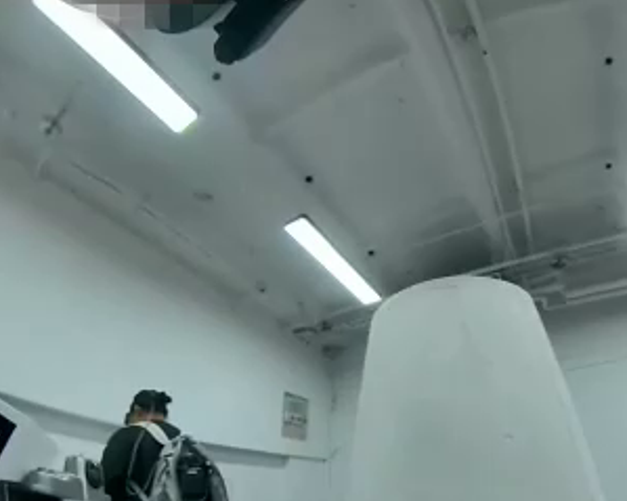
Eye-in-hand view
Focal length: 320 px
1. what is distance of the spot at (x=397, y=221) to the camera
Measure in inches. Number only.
120.7
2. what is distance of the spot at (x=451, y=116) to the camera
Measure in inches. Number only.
89.5
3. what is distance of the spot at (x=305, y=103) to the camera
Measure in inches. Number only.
95.3
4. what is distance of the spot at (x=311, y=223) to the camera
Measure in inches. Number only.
94.9
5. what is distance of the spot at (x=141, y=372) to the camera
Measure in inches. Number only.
101.9
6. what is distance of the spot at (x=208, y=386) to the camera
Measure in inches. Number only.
117.0
